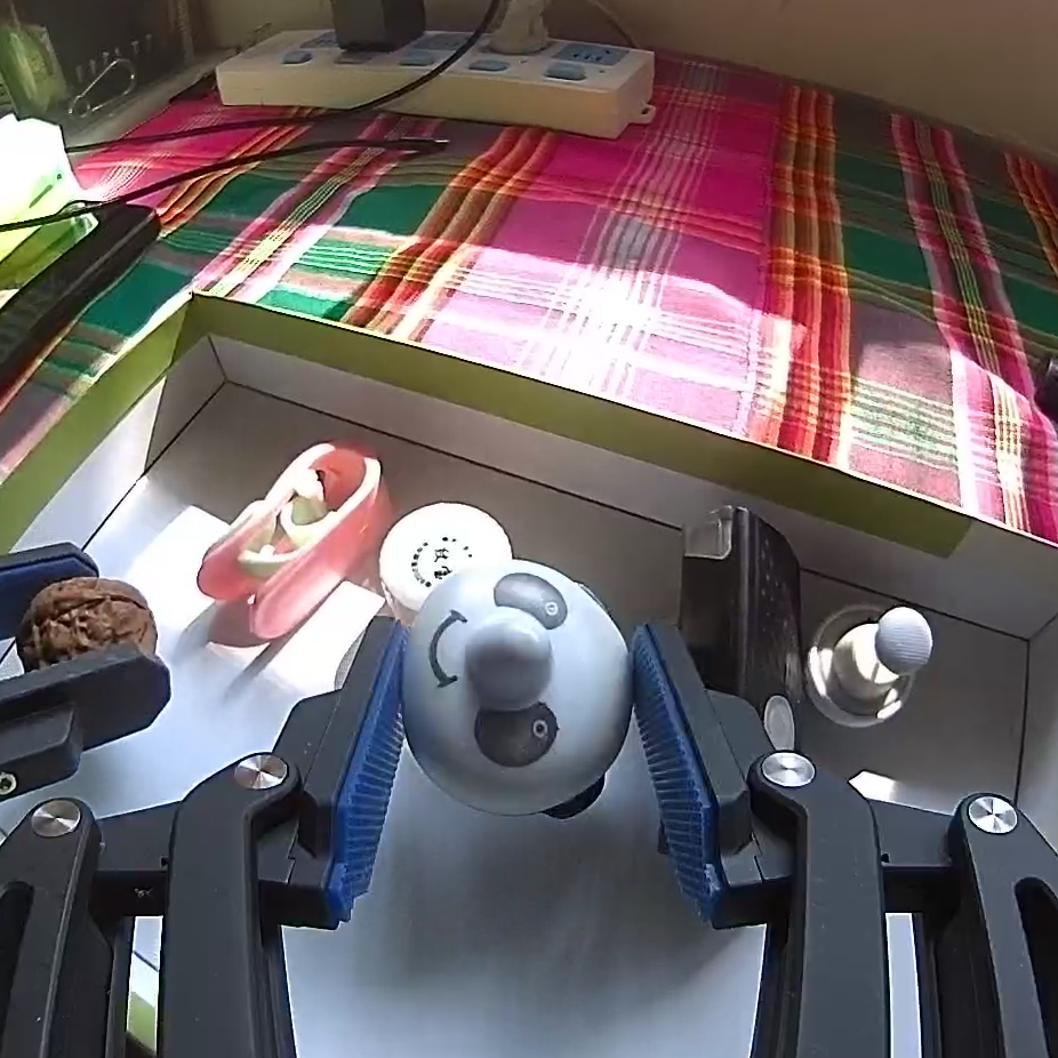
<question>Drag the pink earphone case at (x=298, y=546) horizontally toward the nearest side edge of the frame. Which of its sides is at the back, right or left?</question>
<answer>right</answer>
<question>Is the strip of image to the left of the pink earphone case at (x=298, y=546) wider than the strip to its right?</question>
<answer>no</answer>
